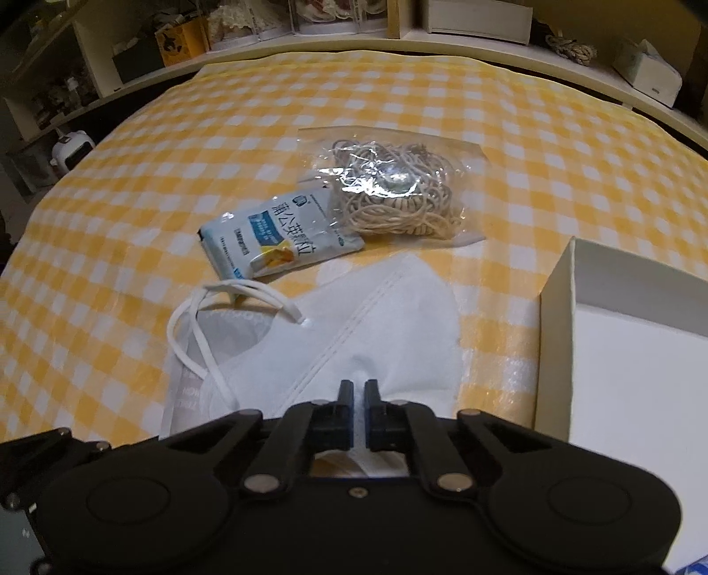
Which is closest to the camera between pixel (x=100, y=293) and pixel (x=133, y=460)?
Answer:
Pixel (x=133, y=460).
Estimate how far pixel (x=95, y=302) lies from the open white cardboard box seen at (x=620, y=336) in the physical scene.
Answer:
36.5 centimeters.
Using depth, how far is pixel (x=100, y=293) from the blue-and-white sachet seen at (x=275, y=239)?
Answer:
15.2 centimeters.
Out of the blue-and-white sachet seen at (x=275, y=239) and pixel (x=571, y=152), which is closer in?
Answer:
The blue-and-white sachet seen at (x=275, y=239).
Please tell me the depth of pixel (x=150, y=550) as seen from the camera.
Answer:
3.2 centimeters.
